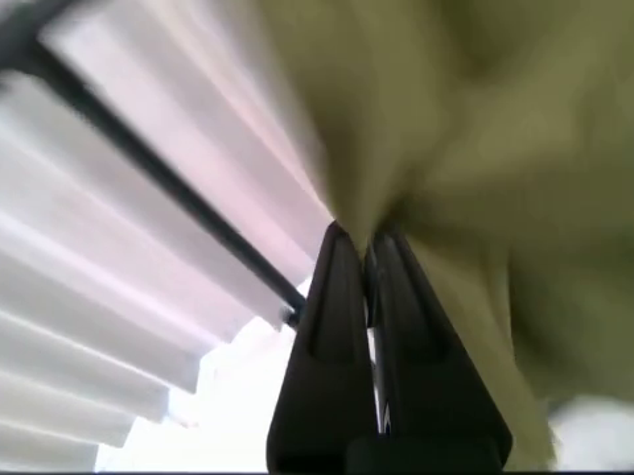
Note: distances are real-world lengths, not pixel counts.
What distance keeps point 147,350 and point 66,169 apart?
0.676m

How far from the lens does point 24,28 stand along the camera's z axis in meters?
0.263

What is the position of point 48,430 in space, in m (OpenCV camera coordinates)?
(-0.854, 0.616, 1.363)

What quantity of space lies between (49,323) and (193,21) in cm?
86.4

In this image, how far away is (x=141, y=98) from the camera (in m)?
0.956

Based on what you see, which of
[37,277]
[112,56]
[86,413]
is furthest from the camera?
[86,413]

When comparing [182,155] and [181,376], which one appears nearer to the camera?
[182,155]

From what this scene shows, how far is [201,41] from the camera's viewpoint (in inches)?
36.38

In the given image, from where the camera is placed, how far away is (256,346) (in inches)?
59.15

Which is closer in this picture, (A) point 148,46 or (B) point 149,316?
(A) point 148,46

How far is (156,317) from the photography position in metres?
1.331

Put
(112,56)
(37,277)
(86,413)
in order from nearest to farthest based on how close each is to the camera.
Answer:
(112,56) → (37,277) → (86,413)

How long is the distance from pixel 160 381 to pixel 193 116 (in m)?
0.909

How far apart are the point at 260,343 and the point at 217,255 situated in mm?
406

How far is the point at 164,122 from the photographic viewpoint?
100.8cm

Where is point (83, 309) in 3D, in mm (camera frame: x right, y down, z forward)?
(-646, 200, 1192)

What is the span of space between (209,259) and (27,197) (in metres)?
0.469

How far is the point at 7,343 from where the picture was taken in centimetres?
113.0

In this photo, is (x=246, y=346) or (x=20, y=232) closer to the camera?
(x=20, y=232)

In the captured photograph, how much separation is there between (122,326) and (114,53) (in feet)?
2.574

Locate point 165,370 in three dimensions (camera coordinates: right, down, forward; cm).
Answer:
(-50.8, 44.6, 144.3)

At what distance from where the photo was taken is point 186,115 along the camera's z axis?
101.6cm

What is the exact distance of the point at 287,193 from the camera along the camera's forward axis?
1262 millimetres
